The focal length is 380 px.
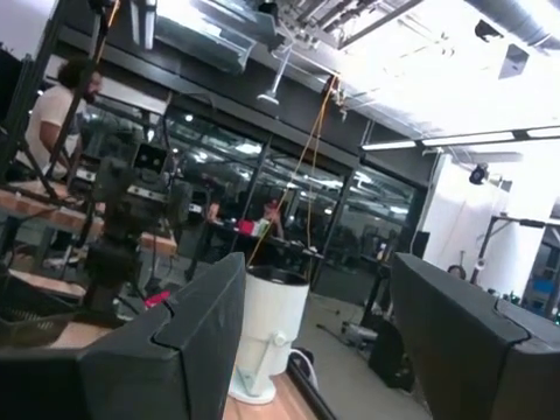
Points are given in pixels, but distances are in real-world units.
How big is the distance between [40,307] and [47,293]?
0.074 feet

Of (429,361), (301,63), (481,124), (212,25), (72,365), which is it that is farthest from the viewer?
(301,63)

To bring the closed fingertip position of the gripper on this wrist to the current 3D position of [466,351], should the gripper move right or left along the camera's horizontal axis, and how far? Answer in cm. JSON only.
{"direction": "right", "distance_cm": 2.2}

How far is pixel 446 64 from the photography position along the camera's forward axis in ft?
11.390

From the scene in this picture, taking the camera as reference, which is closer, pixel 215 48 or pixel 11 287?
pixel 11 287

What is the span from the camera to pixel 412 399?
3.130 m

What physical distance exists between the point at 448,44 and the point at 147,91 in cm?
328.4

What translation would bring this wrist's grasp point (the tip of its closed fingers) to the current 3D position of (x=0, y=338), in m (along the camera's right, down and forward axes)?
(-0.357, 0.141, 0.365)

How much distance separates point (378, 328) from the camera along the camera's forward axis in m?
3.927

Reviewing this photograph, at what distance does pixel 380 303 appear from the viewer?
455.1 cm

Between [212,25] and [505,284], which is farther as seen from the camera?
[505,284]

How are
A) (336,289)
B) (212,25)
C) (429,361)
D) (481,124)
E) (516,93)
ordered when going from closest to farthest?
(429,361) → (516,93) → (212,25) → (481,124) → (336,289)

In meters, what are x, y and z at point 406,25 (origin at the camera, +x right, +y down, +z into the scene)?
(1.087, -1.585, 3.195)

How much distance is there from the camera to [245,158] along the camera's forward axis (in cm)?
482.9

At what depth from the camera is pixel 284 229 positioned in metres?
4.932

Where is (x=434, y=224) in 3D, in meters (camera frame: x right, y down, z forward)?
(2.085, 0.194, 5.048)

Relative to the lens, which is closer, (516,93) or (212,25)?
(516,93)

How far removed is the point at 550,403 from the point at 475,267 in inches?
189.81

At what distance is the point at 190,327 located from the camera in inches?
2.56

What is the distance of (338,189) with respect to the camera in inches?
200.48

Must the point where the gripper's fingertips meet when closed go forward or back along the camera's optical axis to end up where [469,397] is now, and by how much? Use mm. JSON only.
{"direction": "back", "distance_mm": 39}

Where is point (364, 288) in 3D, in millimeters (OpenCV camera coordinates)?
(1154, 1067, 5138)

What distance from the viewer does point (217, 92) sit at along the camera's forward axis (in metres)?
4.704

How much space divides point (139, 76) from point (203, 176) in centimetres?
137.8

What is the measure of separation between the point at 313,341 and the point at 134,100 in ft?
11.049

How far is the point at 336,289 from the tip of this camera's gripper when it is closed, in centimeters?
512.8

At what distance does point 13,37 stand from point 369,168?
4.045 m
